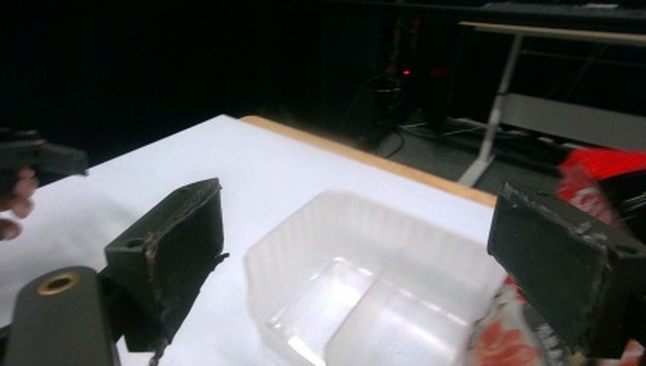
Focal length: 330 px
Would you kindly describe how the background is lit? Very dark and dimly lit.
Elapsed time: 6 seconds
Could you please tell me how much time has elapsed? 6 seconds
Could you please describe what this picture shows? A clear, divided plastic container sits on a white tabletop between dark gripper jaws, with a red patterned item at the right, part of a hand at the left and a dark room behind.
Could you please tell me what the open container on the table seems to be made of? It seems to be made of translucent plastic.
Please give distance of the container at (305, 244) from the spot at (602, 168). In centimeters, please. 24.0
